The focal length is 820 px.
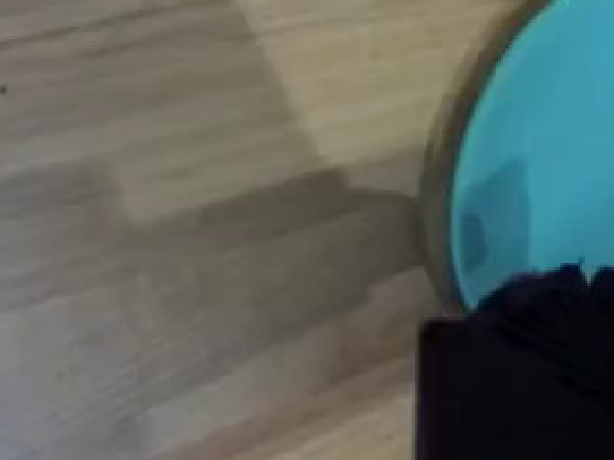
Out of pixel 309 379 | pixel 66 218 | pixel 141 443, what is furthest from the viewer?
pixel 309 379

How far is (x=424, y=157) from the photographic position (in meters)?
0.205

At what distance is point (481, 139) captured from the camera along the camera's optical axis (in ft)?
0.666

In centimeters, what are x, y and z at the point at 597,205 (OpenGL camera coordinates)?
(8.8, 0.8, -24.1)

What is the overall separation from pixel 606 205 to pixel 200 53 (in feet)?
0.457

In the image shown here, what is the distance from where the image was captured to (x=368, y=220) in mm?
202

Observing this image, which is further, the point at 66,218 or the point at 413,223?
the point at 413,223

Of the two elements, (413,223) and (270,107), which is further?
(413,223)

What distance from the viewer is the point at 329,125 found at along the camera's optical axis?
0.187 meters

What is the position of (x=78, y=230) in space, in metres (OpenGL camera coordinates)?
(-0.043, 0.000, -0.165)

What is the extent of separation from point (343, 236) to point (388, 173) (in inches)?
0.75

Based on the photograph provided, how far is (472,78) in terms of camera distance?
205mm

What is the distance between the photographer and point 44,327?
168 millimetres

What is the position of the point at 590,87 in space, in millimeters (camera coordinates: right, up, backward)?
(79, 40, -222)

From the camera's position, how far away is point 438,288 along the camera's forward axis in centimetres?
22.3

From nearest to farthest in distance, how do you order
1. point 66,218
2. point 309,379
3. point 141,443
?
1. point 66,218
2. point 141,443
3. point 309,379

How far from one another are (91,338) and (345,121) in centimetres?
7.2

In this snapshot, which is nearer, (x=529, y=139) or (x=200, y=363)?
(x=200, y=363)

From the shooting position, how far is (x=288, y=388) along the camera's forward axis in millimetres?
206

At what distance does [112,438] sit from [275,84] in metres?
0.084

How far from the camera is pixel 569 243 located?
239 mm
